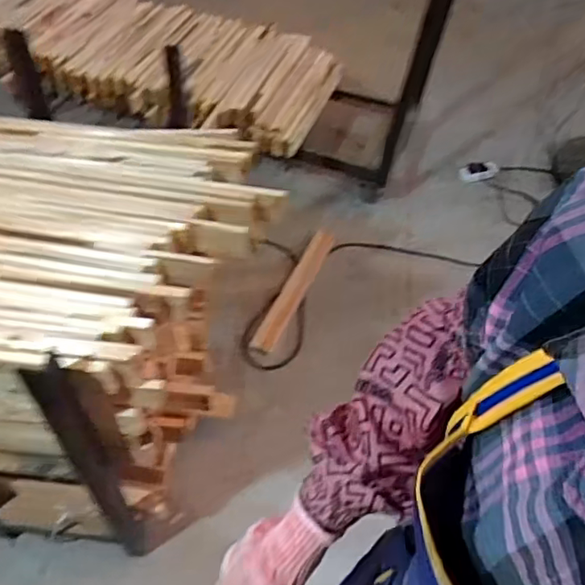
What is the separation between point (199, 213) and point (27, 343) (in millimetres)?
313

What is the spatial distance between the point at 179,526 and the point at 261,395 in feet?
1.259

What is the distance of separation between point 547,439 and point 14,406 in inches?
31.51

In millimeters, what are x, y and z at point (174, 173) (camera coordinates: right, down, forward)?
(-205, -206, 1013)

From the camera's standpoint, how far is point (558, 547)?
0.688ft

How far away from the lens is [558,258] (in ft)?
0.841

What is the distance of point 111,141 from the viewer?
3.589ft

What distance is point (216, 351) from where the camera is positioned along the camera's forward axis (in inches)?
60.67

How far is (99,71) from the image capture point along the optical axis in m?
1.905

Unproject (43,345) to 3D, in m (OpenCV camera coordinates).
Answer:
(-0.320, 0.068, 0.754)

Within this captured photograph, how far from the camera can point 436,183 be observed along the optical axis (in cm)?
201.6

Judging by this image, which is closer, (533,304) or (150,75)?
(533,304)

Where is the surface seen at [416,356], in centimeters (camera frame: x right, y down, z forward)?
(9.4, 4.9, 44.4)

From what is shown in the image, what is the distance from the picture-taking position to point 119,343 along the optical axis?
75.4 cm

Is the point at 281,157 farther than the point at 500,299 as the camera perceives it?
Yes

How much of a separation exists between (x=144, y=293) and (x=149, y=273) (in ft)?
0.107

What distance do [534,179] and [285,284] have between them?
1088 millimetres

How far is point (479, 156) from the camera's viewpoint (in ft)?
7.477

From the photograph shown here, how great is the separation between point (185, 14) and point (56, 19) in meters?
0.445

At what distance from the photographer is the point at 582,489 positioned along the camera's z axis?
0.185m

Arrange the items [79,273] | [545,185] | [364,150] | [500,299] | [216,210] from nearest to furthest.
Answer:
[500,299], [79,273], [216,210], [364,150], [545,185]

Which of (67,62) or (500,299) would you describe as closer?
(500,299)

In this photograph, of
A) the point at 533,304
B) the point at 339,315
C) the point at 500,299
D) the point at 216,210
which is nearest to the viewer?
the point at 533,304
